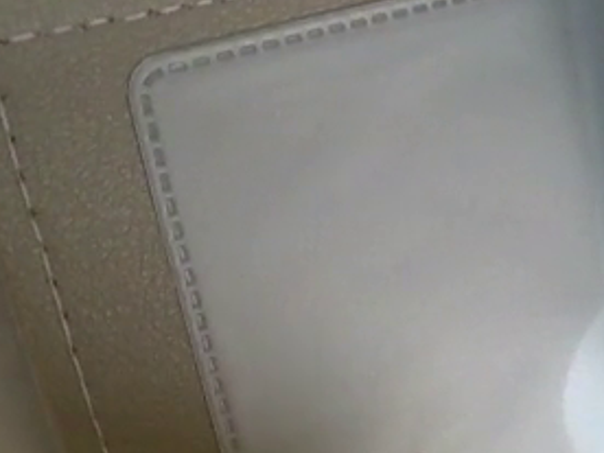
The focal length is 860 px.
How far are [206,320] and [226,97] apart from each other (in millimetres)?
20

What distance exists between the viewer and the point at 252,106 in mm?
77

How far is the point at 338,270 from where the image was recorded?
0.083 m

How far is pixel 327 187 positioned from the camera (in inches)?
3.21

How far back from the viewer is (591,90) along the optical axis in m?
0.093

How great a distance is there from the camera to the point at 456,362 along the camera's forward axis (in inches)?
3.52

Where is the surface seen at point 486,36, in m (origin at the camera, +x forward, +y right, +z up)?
(0.087, 0.018, 0.019)

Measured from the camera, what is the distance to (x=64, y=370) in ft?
0.237

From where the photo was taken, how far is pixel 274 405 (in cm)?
8.1

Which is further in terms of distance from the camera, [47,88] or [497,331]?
[497,331]

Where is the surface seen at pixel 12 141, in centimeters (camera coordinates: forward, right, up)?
(6.9, -2.3, 0.7)

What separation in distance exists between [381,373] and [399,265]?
11 mm

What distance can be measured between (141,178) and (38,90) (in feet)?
0.035

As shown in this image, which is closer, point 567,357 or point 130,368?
point 130,368

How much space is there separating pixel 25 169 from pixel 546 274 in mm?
55

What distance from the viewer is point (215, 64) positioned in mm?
76

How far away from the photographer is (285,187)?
0.080 metres

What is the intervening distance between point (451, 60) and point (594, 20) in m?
0.018

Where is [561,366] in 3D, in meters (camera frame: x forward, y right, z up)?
(0.095, 0.029, -0.016)

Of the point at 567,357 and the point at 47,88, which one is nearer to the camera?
the point at 47,88
